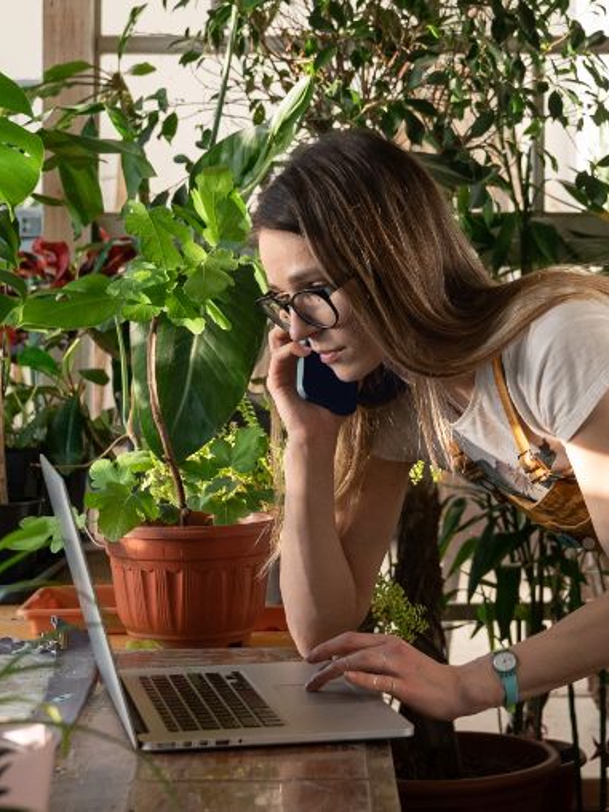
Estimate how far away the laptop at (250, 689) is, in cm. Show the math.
Edge pixels: (40, 466), (413, 729)
Physical size ≈ 43.1 cm
Size in the image = √((413 - 40)² + (729 - 466)²) = 456 px
Focal length ≈ 1560 px
Depth = focal length × physical size / size in the image = 1560 × 43.1 / 456 = 147.4 cm
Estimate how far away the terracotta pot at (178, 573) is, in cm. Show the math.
Edge pixels: (104, 551), (270, 551)
Physical size ≈ 21.1 cm
Size in the image = 270 - 104 = 166 px
Depth = focal length × physical size / size in the image = 1560 × 21.1 / 166 = 198.3 cm
